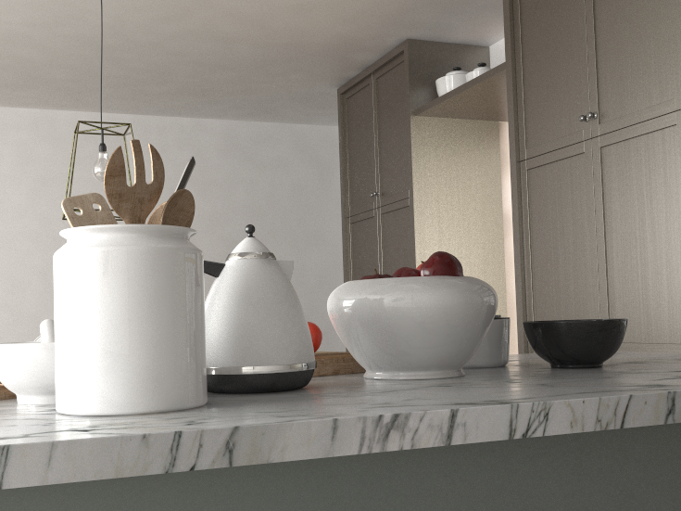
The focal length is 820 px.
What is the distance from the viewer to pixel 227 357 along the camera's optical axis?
1083 millimetres

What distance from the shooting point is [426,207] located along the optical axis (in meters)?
4.62

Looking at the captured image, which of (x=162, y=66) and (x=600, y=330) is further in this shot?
(x=162, y=66)

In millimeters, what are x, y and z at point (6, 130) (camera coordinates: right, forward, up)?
(-2351, 5749, 878)

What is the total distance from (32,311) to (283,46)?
2.62 m

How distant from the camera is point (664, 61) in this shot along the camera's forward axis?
9.54ft

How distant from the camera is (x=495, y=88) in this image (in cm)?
414

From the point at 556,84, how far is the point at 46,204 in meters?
3.81

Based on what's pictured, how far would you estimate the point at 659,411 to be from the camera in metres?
0.95

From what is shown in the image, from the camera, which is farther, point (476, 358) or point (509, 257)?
point (509, 257)

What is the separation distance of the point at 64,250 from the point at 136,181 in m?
0.12

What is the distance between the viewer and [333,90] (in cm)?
566

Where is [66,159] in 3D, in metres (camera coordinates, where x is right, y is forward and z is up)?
(-1.97, 5.89, 0.69)

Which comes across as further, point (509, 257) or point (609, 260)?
point (509, 257)

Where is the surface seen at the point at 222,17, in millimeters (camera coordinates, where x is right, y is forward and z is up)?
(-603, 4228, 1218)

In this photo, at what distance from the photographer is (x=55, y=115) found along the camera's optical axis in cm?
589

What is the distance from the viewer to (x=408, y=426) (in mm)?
830

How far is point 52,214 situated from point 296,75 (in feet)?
6.70

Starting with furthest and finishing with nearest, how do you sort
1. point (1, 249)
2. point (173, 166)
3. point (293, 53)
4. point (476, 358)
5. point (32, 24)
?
1. point (173, 166)
2. point (1, 249)
3. point (293, 53)
4. point (32, 24)
5. point (476, 358)

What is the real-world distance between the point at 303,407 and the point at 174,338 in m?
0.16

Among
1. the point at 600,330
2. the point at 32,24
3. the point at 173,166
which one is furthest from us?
the point at 173,166

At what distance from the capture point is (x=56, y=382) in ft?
3.04

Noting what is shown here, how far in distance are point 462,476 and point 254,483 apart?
0.83ft
